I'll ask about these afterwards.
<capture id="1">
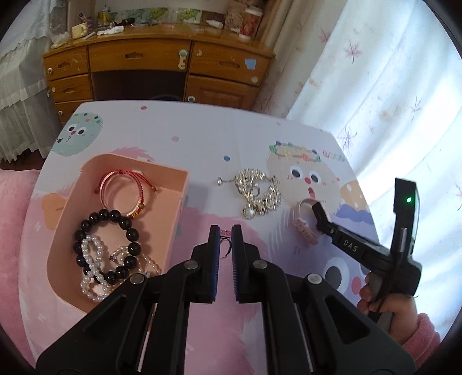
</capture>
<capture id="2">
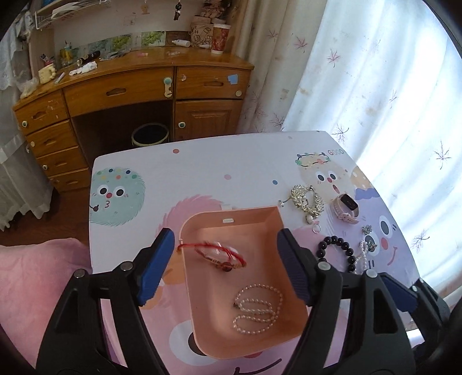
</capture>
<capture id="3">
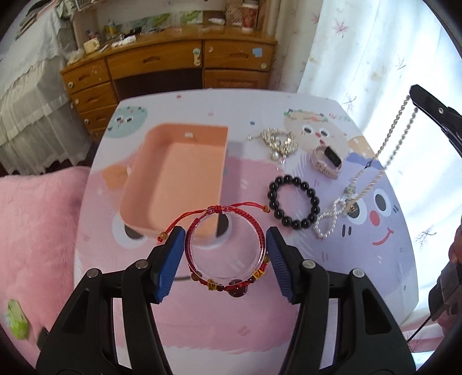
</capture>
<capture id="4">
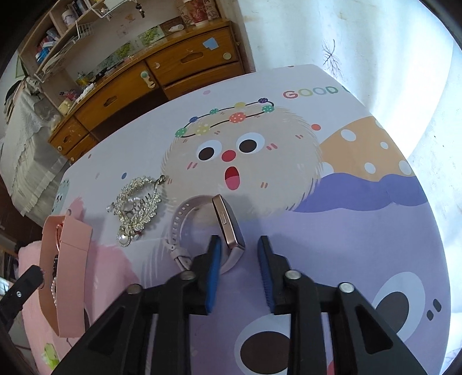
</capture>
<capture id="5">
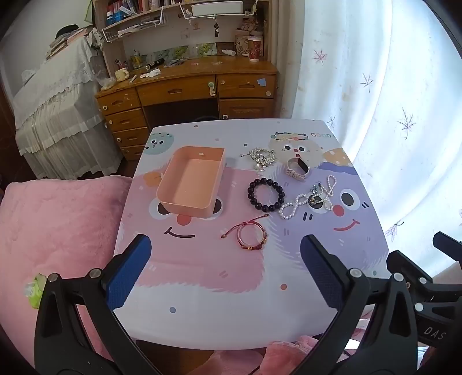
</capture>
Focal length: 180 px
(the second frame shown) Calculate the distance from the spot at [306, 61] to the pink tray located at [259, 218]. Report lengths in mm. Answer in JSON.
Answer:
{"value_mm": 528}
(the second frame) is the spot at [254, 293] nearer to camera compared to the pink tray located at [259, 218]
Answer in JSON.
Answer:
{"value": true}
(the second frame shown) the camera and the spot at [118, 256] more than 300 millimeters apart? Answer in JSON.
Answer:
{"value": false}
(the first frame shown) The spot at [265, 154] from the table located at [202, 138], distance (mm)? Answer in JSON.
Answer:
{"value_mm": 114}
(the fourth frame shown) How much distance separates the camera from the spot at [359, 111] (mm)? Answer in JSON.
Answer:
{"value_mm": 165}
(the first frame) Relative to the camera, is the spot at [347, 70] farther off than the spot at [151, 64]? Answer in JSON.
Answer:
{"value": false}
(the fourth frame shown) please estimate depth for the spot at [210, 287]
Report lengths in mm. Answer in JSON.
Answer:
{"value_mm": 71}
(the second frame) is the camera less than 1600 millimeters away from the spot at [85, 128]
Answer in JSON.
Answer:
{"value": true}
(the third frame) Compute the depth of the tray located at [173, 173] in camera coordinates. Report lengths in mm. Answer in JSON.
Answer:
{"value_mm": 277}
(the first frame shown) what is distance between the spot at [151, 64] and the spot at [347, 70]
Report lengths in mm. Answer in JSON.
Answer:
{"value_mm": 727}
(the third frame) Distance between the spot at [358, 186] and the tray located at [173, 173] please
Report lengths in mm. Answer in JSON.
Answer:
{"value_mm": 357}
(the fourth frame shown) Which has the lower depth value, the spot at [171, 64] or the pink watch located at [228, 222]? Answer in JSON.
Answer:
{"value": "pink watch located at [228, 222]"}
